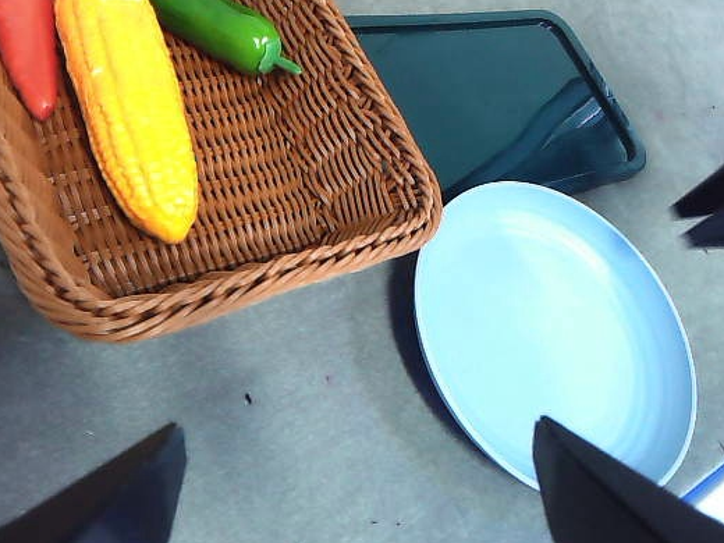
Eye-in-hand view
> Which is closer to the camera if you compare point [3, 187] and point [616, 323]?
Point [3, 187].
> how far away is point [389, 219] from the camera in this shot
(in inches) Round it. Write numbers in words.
Thirteen inches.
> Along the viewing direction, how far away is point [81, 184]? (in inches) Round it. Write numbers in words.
Twelve inches.
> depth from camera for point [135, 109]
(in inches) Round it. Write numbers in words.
Eleven inches.
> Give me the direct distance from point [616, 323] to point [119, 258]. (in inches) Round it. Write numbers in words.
Twelve inches.
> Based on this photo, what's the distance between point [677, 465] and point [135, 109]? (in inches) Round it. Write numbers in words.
Fourteen inches.
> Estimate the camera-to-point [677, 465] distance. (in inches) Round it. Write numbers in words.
Fourteen inches.
